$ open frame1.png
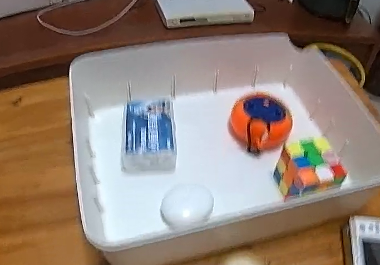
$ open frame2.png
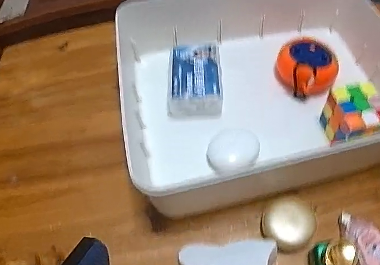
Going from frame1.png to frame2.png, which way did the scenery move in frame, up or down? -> up
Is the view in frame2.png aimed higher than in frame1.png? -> no
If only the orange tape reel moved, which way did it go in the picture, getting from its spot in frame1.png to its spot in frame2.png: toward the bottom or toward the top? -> toward the top
